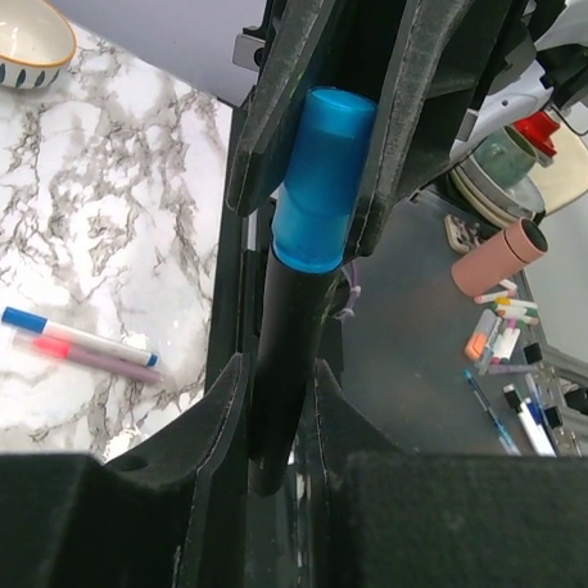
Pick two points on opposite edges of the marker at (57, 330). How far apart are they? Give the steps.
Actual size ~ 12.2 cm
Endpoints: (3, 313), (155, 363)
Size in pixels = sqrt((155 - 3)**2 + (363 - 313)**2) = 160 px
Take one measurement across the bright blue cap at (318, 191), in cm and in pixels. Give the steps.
Actual size ~ 3.5 cm
Endpoints: (300, 270), (342, 90)
Size in pixels = sqrt((342 - 300)**2 + (270 - 90)**2) = 185 px
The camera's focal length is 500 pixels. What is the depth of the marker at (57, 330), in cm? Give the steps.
Depth = focal length * actual size / size in pixels = 500 * 12.2 / 160 = 38.1 cm
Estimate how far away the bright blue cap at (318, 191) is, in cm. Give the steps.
Depth = focal length * actual size / size in pixels = 500 * 3.5 / 185 = 9.5 cm
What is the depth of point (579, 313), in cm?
230.1
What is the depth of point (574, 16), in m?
0.319
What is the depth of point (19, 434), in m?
0.354
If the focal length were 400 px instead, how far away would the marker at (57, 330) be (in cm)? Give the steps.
Depth = focal length * actual size / size in pixels = 400 * 12.2 / 160 = 30.5 cm
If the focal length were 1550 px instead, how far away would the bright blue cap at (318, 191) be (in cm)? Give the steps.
Depth = focal length * actual size / size in pixels = 1550 * 3.5 / 185 = 29.3 cm
